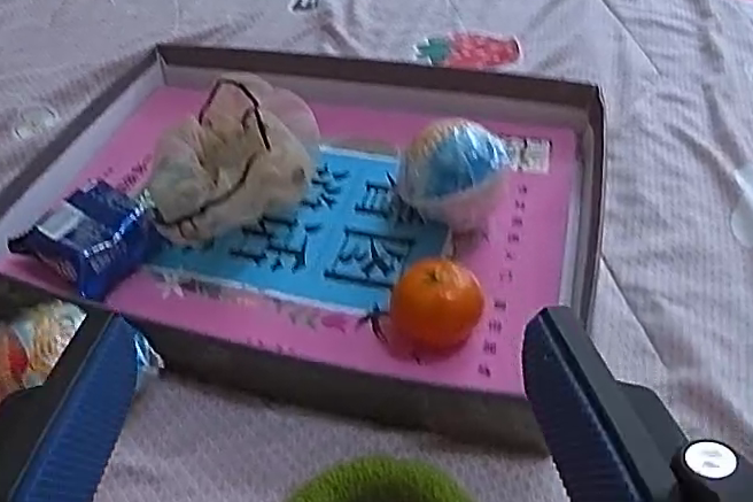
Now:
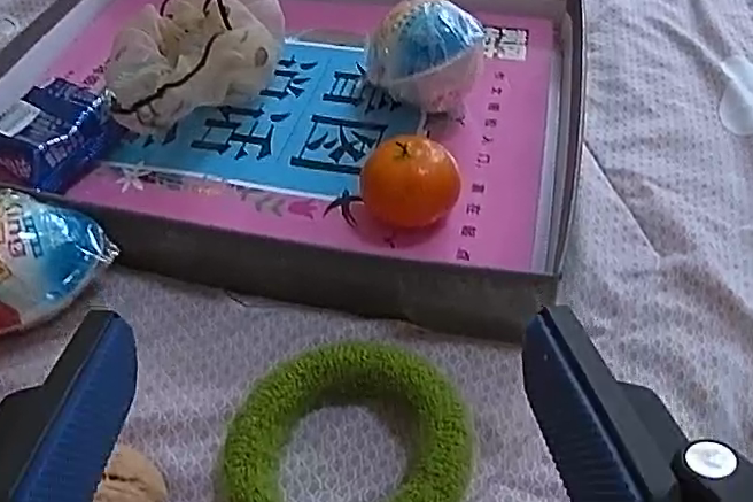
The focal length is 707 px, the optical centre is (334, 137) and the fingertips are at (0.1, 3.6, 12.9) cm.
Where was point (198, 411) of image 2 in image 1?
out of view
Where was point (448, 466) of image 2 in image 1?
out of view
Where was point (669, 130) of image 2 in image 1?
[683, 243]
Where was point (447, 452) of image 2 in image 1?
out of view
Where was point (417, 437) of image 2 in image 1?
out of view
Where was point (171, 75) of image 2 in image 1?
[212, 192]
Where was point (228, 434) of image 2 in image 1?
out of view
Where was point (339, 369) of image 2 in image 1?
[367, 479]
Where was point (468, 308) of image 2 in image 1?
[488, 422]
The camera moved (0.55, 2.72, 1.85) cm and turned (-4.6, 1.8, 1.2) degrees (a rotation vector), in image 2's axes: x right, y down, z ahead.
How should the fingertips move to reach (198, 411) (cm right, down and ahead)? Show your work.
Same point in image 1: out of view, so can't triangulate
Estimated depth ≈ 21.6 cm
Right of the camera ≈ -4.5 cm
Down from the camera ≈ 9.0 cm
From the fingertips = (right, down, depth) - fingertips = (-4.5, 9.0, 21.6) - (0.1, 3.6, 12.9) = (-4.6, 5.4, 8.7) cm
Would the fingertips close on that exact spot? no
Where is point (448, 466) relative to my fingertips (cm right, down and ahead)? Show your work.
Same point in image 1: out of view, so can't triangulate
Estimated depth ≈ 18.2 cm
Right of the camera ≈ 3.2 cm
Down from the camera ≈ 9.3 cm
From the fingertips = (right, down, depth) - fingertips = (3.2, 9.3, 18.2) - (0.1, 3.6, 12.9) = (3.1, 5.7, 5.3) cm
Would the fingertips close on that exact spot? no
